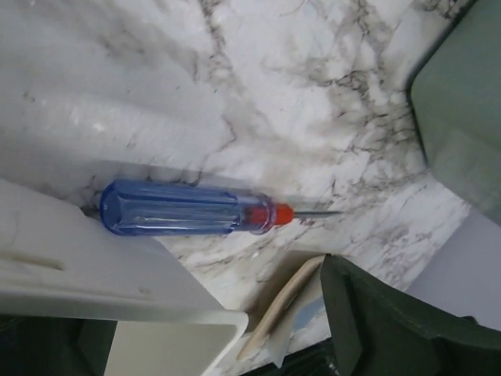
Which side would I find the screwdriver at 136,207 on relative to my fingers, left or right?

left

